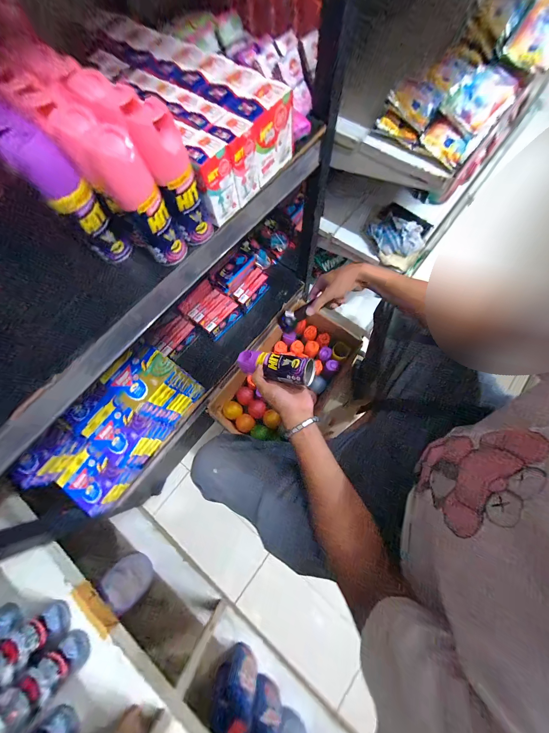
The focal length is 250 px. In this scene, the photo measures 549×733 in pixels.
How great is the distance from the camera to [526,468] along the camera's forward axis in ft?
0.722

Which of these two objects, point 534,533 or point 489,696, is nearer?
point 489,696

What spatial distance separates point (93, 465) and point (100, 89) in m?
0.732

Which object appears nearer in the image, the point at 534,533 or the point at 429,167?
the point at 534,533

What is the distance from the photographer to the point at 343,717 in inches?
28.31

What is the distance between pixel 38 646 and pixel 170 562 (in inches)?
17.80

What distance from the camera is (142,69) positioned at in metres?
0.384

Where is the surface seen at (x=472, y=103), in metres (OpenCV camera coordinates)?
(0.348, -0.460, 0.439)

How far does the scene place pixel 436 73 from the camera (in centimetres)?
49.0

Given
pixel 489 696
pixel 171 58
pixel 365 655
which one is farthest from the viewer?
pixel 171 58

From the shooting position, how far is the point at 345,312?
102.5cm

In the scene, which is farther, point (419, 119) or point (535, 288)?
point (535, 288)

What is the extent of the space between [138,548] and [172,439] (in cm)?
43.5

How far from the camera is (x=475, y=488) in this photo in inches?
9.88

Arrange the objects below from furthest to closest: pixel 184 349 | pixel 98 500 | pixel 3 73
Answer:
pixel 184 349, pixel 98 500, pixel 3 73

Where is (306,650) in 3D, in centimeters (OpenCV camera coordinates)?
(10.2, 91.0, 80.2)

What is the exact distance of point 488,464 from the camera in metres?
0.257

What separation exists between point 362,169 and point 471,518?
0.659 metres

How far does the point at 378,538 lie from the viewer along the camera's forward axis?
0.360 m

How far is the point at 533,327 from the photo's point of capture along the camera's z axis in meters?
1.549

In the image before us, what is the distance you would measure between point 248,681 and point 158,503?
0.556 meters

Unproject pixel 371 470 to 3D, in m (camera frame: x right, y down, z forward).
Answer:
(0.166, 0.177, 0.426)

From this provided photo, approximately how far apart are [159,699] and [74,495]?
0.446 m
